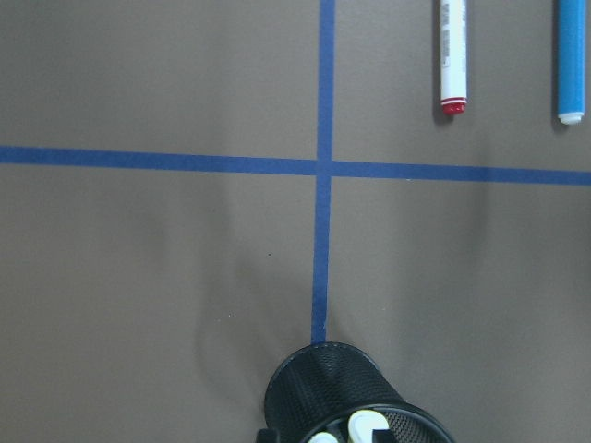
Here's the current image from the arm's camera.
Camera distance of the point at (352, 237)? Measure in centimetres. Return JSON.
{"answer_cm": 28.4}
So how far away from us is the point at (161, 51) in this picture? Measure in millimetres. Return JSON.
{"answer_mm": 262}
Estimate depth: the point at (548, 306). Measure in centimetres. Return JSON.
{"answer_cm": 30.6}
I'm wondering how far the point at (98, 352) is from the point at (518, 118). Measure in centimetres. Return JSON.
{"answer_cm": 31.7}
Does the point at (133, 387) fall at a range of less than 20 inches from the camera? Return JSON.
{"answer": true}
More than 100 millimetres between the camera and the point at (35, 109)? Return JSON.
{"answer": true}
